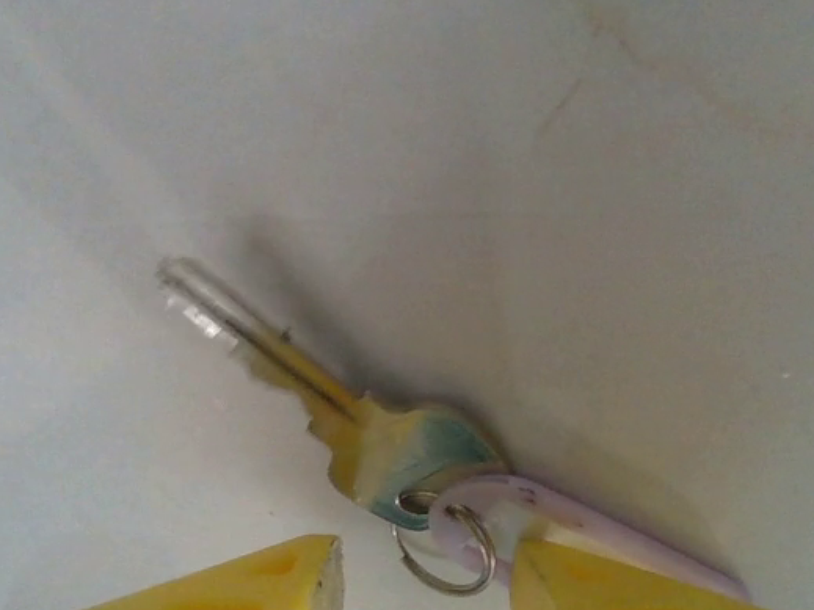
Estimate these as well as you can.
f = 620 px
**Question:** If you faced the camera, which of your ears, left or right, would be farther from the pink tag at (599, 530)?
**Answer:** right

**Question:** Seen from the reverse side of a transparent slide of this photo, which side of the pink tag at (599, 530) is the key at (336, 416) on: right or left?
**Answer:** right

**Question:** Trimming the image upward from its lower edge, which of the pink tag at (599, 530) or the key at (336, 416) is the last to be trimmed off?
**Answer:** the key

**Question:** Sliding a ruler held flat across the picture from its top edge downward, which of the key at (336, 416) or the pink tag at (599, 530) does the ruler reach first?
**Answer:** the key

